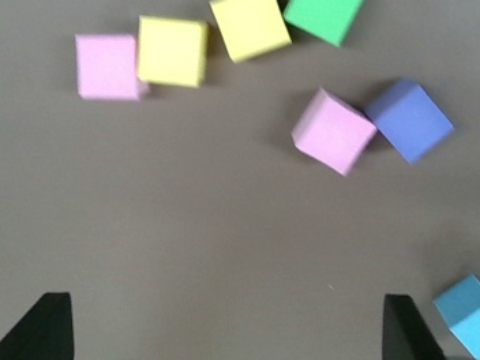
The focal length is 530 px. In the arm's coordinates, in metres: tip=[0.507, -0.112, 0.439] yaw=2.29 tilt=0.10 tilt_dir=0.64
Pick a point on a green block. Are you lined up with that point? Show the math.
Green block: at (325, 3)
Spot straight below the gripper: (254, 105)
Error right in the image ≈ 0.073 m
Error up in the image ≈ 0.110 m
Image right, in the arm's axes = (cos(yaw), sin(yaw)) = (cos(2.29), sin(2.29)) = (-0.659, 0.752)
Image up, in the arm's axes = (-sin(yaw), cos(yaw)) = (-0.752, -0.659)
Move = error right × image right + error up × image up = 0.073 × (-0.659, 0.752) + 0.110 × (-0.752, -0.659) = (-0.131, -0.018) m
Target = tip + move = (0.507, -0.112) + (-0.131, -0.018) = (0.376, -0.130) m
Length of the move = √((-0.131)² + (-0.018)²) = 0.132 m
Lined up (within 0.02 m)? 0.132 ≥ 0.02, so no
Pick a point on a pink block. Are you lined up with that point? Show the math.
Pink block: at (333, 132)
Spot straight below the gripper: (254, 105)
Error right in the image ≈ 0.082 m
Error up in the image ≈ -0.020 m
Image right, in the arm's axes = (cos(yaw), sin(yaw)) = (cos(2.29), sin(2.29)) = (-0.659, 0.752)
Image up, in the arm's axes = (-sin(yaw), cos(yaw)) = (-0.752, -0.659)
Move = error right × image right + error up × image up = 0.082 × (-0.659, 0.752) + (-0.020) × (-0.752, -0.659) = (-0.039, 0.075) m
Target = tip + move = (0.507, -0.112) + (-0.039, 0.075) = (0.468, -0.037) m
Length of the move = √((-0.039)² + 0.075²) = 0.085 m
Lined up (within 0.02 m)? 0.085 ≥ 0.02, so no
